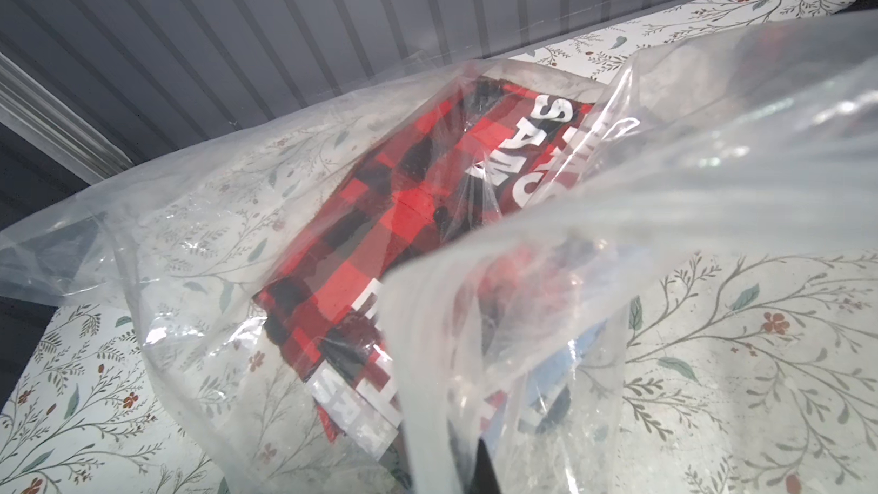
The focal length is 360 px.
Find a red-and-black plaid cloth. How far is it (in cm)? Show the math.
Location: (313, 296)
Opposite edges: (295, 370), (512, 84)
Apparent size = sqrt((512 - 295)^2 + (370 - 84)^2) = 359 px
Actual size: about 25.7 cm
Depth = focal length * actual size / apparent size = 360 * 25.7 / 359 = 25.8 cm
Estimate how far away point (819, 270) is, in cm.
26.0
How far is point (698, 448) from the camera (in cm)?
22.5
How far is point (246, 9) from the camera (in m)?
0.43
